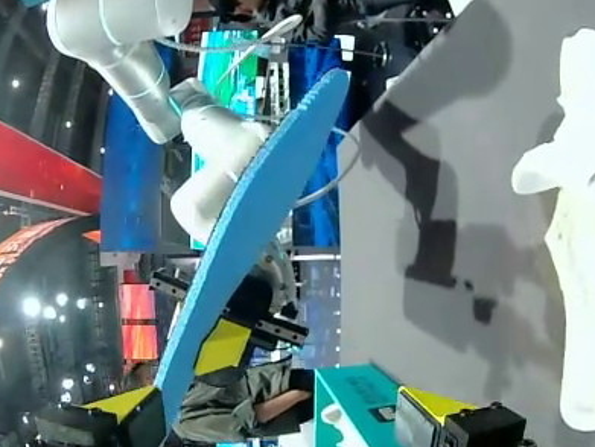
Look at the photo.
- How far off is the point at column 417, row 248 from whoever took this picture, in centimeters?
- Estimated at 53.1 centimeters.
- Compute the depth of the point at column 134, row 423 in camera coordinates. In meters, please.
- Estimated at 0.069 meters.
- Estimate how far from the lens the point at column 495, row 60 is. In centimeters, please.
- I'd say 30.9 centimeters.
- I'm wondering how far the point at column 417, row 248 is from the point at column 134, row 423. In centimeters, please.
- Best guess: 52.8 centimeters.
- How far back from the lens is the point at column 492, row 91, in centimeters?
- It's roughly 32.8 centimeters from the lens.
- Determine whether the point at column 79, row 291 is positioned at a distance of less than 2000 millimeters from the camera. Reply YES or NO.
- NO
